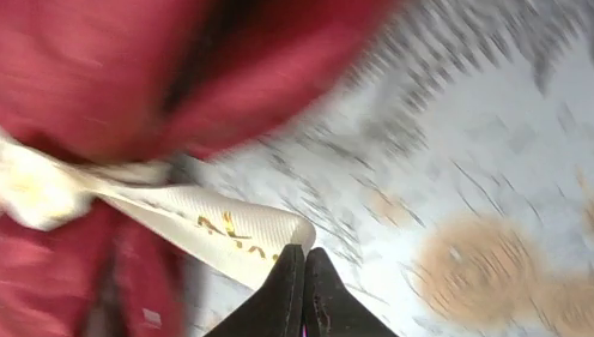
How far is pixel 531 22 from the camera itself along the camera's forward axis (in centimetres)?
17.3

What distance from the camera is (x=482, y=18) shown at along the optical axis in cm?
17.8

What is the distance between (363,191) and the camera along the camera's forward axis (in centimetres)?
20.5

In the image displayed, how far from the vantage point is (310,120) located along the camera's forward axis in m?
0.206

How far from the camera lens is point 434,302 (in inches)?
8.07

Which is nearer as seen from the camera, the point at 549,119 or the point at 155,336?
the point at 549,119

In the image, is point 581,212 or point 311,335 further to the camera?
point 581,212

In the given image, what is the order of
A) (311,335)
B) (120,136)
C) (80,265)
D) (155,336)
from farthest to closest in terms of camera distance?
(155,336) > (80,265) > (120,136) > (311,335)

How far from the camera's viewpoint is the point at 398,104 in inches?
7.61

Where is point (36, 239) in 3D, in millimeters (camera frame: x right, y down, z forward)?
(-92, 25, 183)

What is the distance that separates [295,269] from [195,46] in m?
0.071

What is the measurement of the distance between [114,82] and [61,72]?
0.052ft

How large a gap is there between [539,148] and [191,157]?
13.9 cm

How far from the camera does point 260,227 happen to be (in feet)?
0.513

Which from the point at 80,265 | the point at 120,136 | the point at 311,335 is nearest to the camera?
the point at 311,335

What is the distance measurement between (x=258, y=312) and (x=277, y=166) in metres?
0.125

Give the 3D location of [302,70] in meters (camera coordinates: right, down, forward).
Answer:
(0.002, -0.028, 0.151)

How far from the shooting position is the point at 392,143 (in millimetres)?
197

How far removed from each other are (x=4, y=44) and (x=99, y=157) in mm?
42

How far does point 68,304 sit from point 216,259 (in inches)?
2.49

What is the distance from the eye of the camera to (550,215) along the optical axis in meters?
0.183

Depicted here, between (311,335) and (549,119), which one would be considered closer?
(311,335)

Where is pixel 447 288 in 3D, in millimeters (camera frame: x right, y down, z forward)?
(60, 48, 202)
